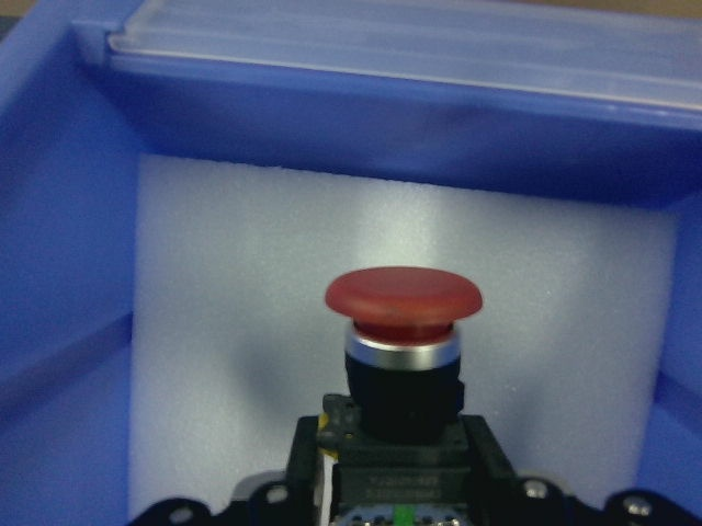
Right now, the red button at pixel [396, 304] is 6 cm from the gripper tips.
